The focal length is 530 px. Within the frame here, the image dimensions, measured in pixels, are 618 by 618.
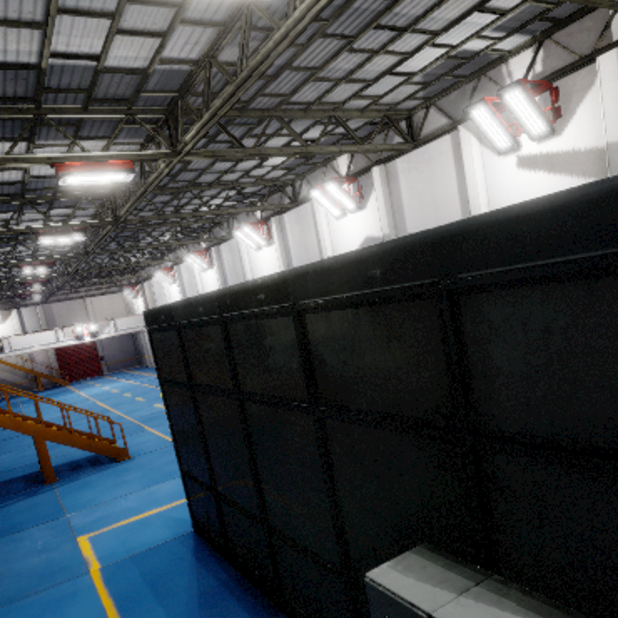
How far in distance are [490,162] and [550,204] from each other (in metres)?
13.1

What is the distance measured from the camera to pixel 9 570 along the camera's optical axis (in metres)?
10.2

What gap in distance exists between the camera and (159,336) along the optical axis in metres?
9.87

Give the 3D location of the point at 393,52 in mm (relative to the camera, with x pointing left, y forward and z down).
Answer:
(-1884, 12625, -5606)

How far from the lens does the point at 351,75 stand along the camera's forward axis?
44.0ft

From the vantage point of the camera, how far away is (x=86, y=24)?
9.32 metres

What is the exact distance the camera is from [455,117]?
15.8 m

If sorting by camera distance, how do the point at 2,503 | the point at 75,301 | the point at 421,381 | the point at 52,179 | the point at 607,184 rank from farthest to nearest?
the point at 75,301, the point at 52,179, the point at 2,503, the point at 421,381, the point at 607,184

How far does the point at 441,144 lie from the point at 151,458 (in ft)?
43.4

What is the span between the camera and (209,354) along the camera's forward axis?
7706mm

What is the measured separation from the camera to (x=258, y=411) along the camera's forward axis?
21.6ft

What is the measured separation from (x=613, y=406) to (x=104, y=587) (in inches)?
357

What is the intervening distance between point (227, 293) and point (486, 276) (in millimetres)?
3952

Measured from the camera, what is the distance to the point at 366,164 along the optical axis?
1942 centimetres

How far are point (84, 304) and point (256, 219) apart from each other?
34.1 m

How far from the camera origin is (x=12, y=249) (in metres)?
27.7

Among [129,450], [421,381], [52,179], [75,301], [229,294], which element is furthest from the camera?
[75,301]

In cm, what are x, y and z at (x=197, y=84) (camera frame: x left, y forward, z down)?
(243, 1242, -483)

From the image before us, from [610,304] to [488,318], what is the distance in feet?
2.48

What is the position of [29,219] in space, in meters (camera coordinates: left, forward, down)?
(11.11, 21.98, -3.41)

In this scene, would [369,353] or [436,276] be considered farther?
[369,353]

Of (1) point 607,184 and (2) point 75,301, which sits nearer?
(1) point 607,184

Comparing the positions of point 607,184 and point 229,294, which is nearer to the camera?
point 607,184
